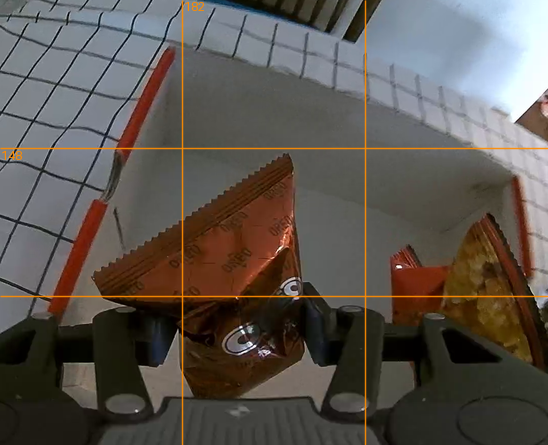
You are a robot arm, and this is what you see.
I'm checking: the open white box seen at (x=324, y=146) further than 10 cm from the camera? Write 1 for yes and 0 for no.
1
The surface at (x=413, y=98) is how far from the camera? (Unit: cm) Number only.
41.5
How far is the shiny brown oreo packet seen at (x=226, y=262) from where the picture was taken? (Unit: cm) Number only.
10.3
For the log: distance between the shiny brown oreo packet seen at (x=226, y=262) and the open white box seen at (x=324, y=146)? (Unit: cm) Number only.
18.7
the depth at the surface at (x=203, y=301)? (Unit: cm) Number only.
9.7
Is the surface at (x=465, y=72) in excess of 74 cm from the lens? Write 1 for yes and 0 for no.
1
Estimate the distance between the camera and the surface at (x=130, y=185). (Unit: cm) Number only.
20.7
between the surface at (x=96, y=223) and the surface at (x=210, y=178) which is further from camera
surface at (x=210, y=178)
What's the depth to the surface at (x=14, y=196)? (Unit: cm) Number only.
24.2
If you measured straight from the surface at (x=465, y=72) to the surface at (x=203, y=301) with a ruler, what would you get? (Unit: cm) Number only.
129.8
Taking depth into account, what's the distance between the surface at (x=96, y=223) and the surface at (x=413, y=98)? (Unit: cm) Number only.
38.5
